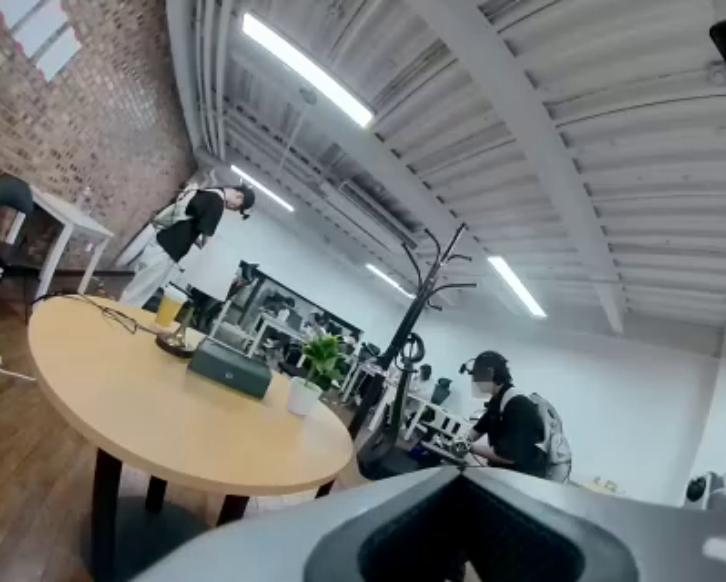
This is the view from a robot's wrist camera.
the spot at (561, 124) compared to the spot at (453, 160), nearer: the spot at (561, 124)
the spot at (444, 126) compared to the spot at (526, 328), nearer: the spot at (444, 126)
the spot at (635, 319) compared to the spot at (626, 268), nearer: the spot at (626, 268)
